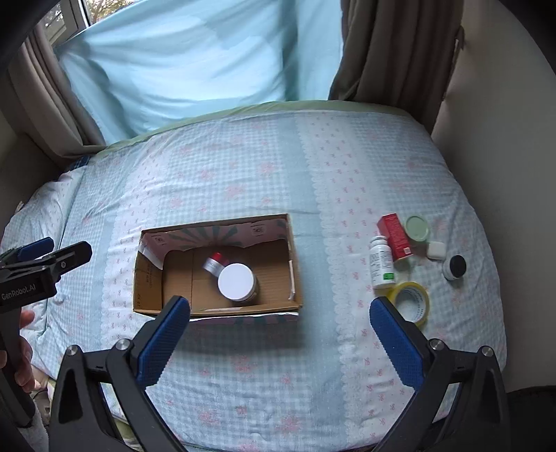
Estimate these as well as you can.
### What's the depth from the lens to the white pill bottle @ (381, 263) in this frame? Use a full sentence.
In this image, the depth of the white pill bottle @ (381, 263) is roughly 387 millimeters.

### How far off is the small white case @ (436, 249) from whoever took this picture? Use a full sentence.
The estimated depth of the small white case @ (436, 249) from the camera is 404 millimeters.

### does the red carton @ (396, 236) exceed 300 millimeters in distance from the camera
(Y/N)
Y

